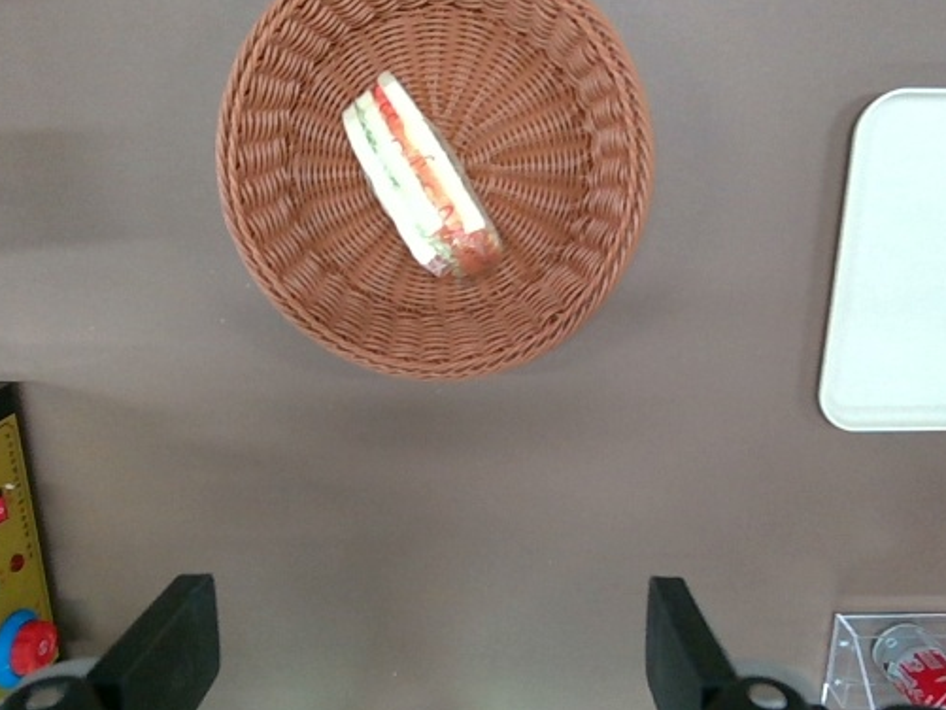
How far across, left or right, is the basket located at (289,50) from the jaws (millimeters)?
Something like 121 millimeters to the left.
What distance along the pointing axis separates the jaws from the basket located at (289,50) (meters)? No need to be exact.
Around 0.36 meters to go.
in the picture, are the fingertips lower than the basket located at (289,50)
Yes.
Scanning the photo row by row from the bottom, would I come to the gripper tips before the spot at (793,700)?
No.
